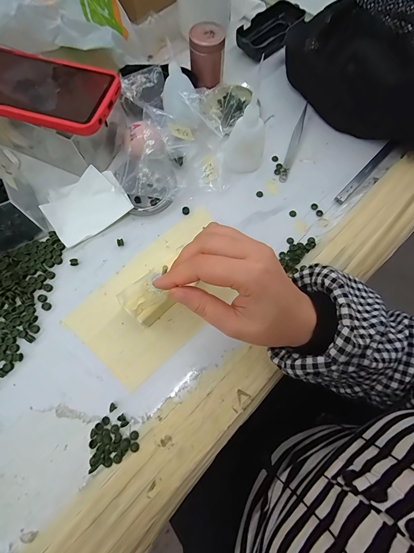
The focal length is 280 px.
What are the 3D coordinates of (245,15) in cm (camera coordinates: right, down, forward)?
(6.1, -41.1, 43.5)

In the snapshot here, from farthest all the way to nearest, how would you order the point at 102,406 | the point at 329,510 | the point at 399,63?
the point at 399,63 → the point at 102,406 → the point at 329,510

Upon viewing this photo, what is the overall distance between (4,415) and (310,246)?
0.36 meters

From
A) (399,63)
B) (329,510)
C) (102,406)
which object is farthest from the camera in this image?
(399,63)

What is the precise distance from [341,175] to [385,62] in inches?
4.73

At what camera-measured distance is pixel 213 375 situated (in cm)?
27.4

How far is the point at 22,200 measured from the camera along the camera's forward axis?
1.042 feet

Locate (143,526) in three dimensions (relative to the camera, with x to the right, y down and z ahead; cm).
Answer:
(-5.5, 21.3, 23.5)

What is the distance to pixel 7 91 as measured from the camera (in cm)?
32.1

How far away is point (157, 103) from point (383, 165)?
0.30 m

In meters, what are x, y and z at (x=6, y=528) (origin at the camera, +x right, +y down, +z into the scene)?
(-0.173, 0.216, 0.237)

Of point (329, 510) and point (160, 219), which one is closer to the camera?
point (329, 510)

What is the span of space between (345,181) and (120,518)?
417mm

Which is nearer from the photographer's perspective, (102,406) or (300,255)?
(102,406)

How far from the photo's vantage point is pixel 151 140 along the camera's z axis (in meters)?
0.30

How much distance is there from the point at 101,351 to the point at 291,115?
0.38m

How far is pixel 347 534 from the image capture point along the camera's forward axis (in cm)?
18.2

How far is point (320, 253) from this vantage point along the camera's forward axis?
0.31 m

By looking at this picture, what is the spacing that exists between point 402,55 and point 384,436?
0.38m

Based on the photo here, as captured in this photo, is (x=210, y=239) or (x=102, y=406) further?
(x=102, y=406)

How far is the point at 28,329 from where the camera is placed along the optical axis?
0.28 m

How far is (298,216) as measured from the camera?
0.33 m

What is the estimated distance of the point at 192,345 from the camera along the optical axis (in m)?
0.28
